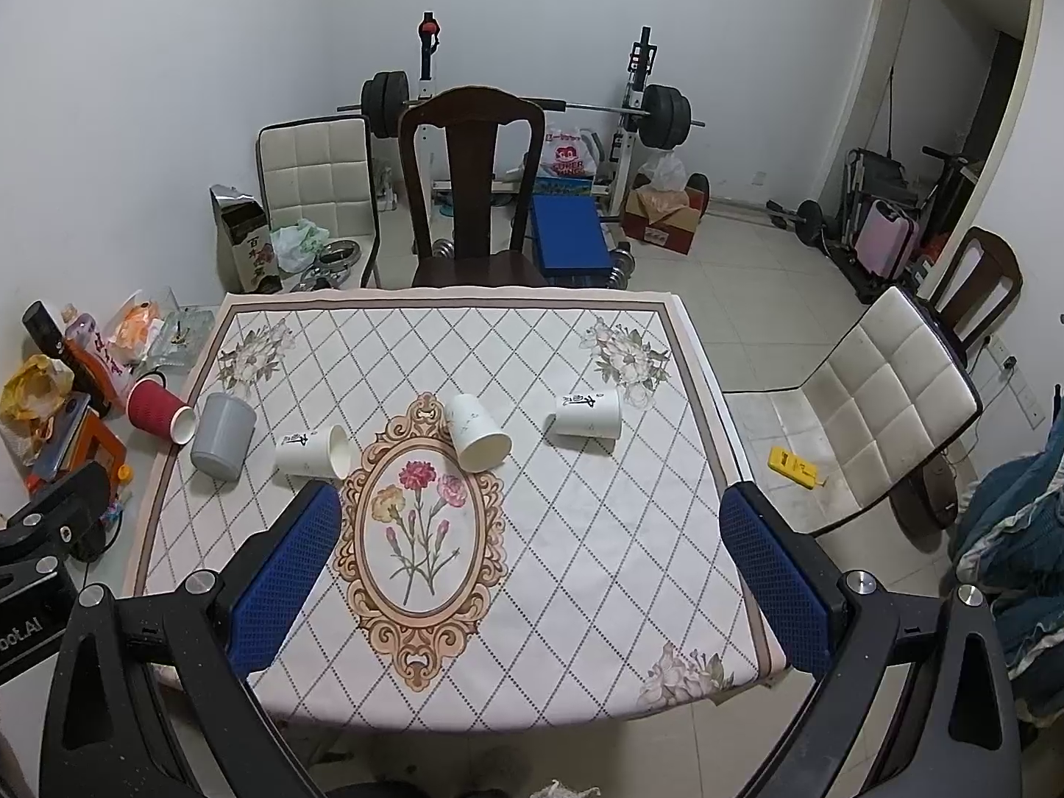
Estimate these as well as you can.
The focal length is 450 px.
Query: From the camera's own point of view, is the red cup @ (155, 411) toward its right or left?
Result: left
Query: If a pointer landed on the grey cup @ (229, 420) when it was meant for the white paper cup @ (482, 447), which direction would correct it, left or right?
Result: right
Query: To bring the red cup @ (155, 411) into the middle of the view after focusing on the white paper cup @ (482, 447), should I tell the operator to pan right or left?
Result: left
